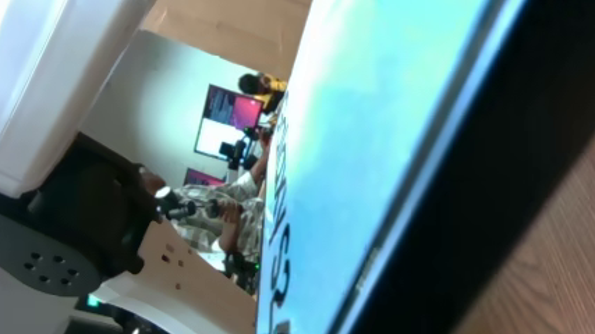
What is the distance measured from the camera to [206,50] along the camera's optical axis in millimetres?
849

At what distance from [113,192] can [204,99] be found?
3.41m

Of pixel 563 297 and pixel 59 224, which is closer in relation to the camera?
pixel 59 224

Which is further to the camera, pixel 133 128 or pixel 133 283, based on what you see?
pixel 133 128

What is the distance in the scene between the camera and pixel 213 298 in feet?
1.19

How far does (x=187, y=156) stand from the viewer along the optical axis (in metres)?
3.69

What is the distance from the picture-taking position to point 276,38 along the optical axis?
830 mm

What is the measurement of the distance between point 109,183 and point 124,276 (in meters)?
0.07

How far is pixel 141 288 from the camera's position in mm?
322

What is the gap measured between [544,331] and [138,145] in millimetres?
3672

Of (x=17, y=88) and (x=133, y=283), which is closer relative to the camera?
(x=17, y=88)

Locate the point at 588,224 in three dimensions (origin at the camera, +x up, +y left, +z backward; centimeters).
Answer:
(-4.2, -21.3, -31.8)

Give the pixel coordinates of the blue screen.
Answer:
(350, 148)

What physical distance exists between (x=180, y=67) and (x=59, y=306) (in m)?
2.23

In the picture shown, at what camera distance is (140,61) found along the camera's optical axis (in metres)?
3.59

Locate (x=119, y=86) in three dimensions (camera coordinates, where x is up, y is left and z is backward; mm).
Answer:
(622, 1387, -3617)

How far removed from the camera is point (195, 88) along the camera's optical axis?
3.62 meters

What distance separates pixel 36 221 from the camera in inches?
10.87
